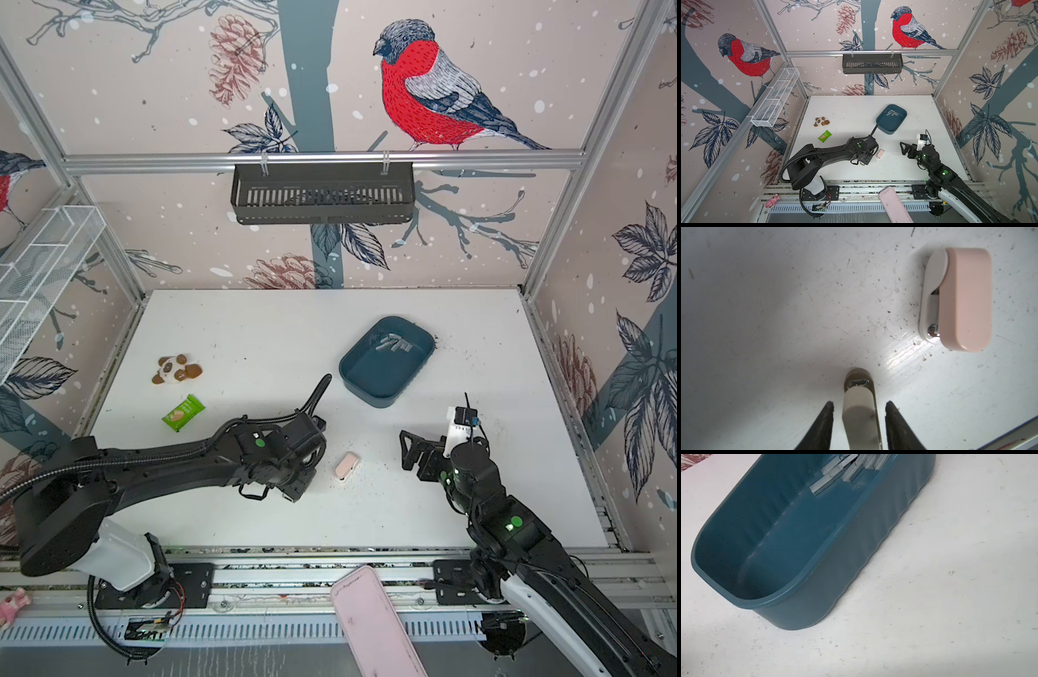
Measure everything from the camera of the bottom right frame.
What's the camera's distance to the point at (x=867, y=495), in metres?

About 0.228 metres from the camera.

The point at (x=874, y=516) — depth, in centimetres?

About 24.9 centimetres.

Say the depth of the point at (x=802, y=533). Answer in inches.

I'd say 13.1 inches.

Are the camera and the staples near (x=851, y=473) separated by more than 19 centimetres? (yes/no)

Yes

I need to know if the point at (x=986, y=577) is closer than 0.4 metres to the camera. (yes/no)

Yes

